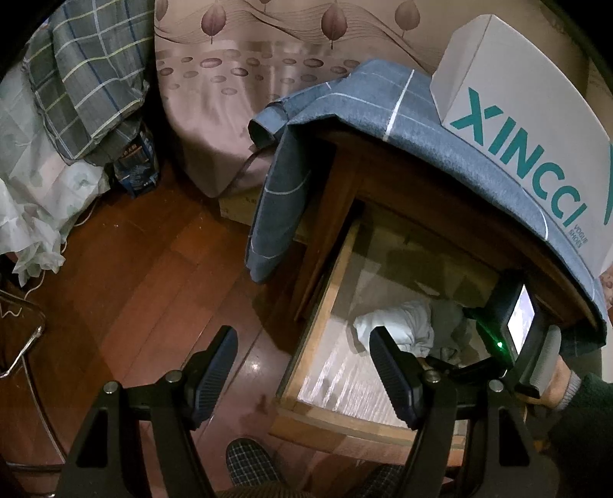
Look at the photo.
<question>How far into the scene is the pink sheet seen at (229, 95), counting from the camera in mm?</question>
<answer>419 mm</answer>
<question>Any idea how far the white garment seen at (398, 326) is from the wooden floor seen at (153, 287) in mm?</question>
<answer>568 mm</answer>
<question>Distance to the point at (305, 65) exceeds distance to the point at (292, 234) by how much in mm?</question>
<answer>81 mm</answer>
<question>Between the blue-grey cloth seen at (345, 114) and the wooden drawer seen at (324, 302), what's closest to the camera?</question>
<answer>the blue-grey cloth</answer>
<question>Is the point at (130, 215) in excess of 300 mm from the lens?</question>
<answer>yep</answer>
